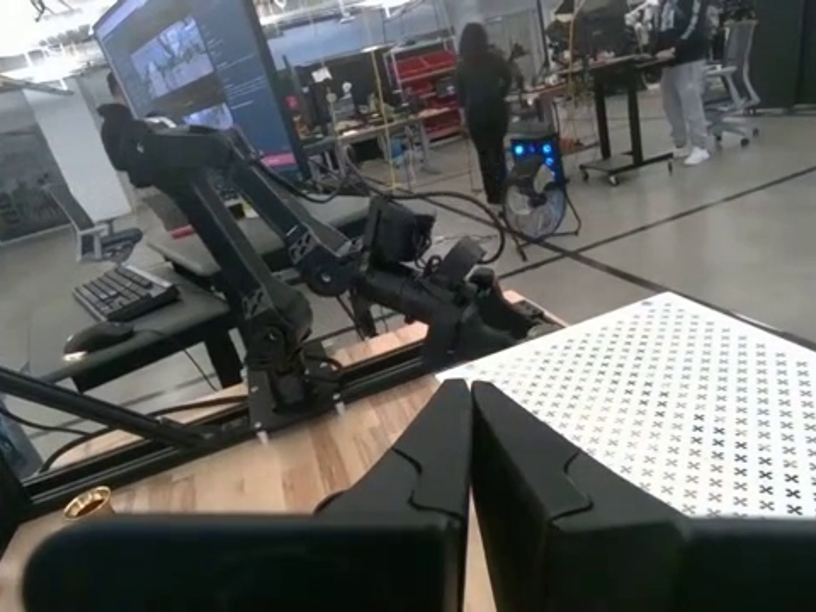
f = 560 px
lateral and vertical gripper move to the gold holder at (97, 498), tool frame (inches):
left by 9.8, down by 8.7
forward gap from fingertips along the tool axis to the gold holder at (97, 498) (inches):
9.3
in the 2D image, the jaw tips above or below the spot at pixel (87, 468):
above
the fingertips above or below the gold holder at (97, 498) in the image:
above
